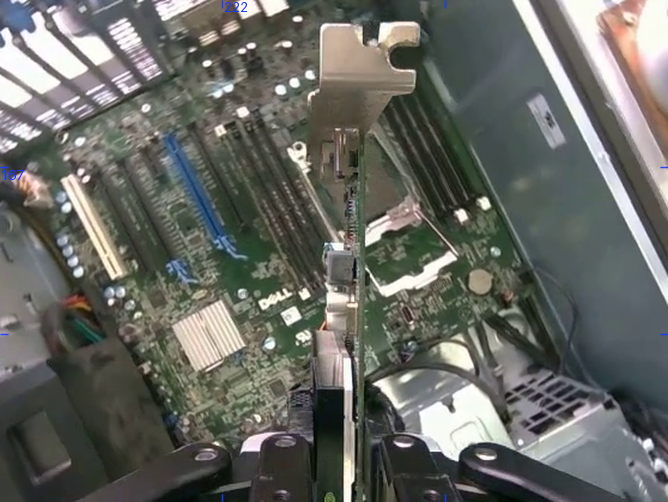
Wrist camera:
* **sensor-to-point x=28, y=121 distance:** 327 millimetres
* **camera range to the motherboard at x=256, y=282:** 369 millimetres
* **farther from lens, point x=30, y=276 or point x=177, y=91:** point x=177, y=91
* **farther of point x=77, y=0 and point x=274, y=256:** point x=274, y=256
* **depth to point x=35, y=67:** 279 millimetres
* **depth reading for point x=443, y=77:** 374 millimetres
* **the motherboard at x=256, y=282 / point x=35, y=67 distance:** 203 millimetres
